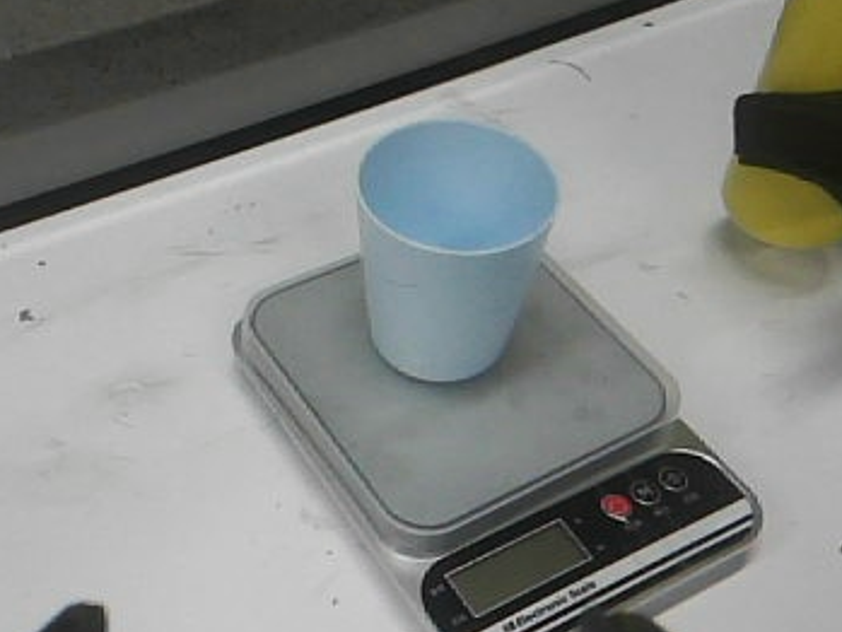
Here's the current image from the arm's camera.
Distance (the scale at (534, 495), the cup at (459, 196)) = 12.2 centimeters
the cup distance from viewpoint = 46.9 centimeters
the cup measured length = 10.0 centimeters
